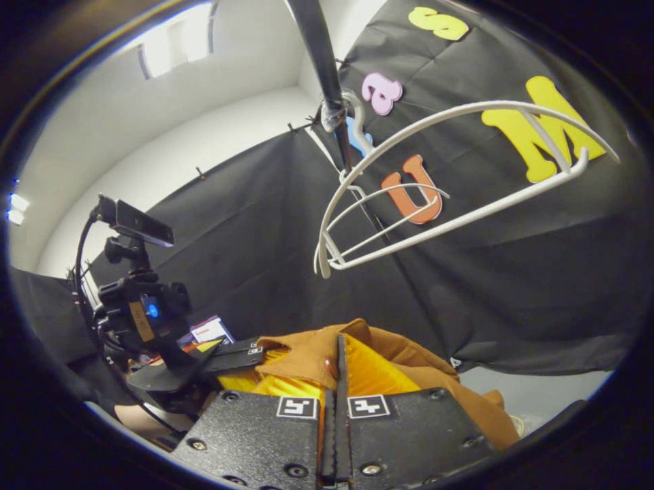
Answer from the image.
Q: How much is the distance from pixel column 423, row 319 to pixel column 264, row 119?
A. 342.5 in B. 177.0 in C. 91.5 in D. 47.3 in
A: C. 91.5 in
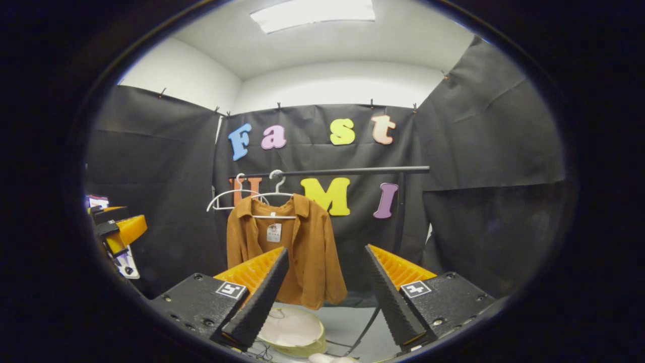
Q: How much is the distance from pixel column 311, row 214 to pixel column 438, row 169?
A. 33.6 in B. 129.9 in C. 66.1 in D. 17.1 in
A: A. 33.6 in
